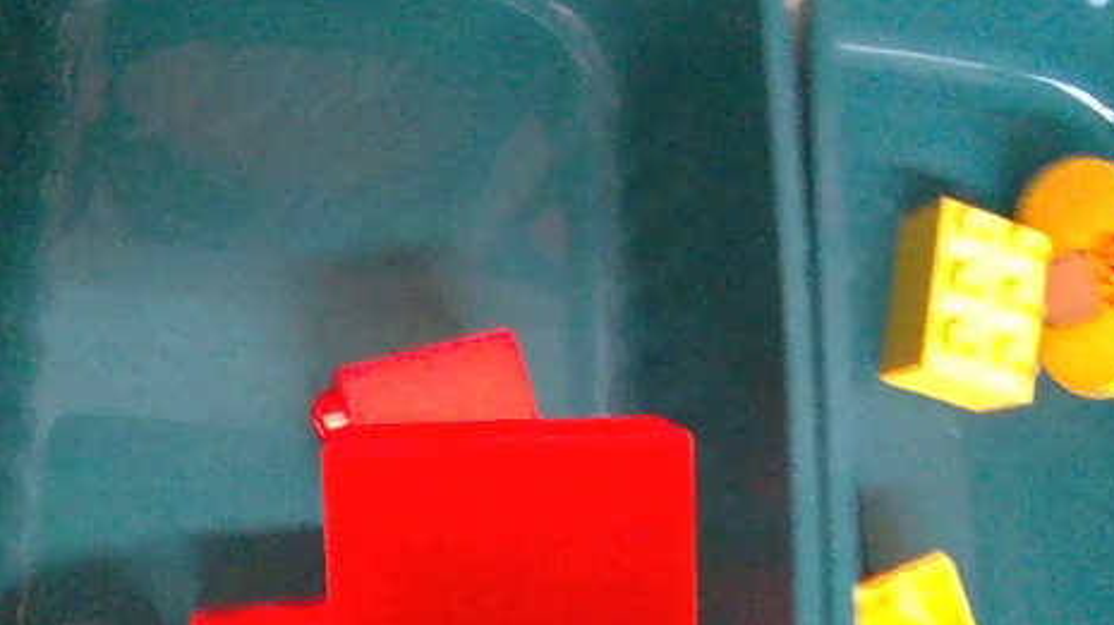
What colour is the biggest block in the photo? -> Red
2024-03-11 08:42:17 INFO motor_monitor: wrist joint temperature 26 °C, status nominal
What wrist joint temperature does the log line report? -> 26 °C
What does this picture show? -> Plastic toy blocks and a rounded orange object sit in two side-by-side teal bins, seen close up.
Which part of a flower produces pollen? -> The anther
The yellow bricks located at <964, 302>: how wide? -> I'd say 3.7 centimeters.
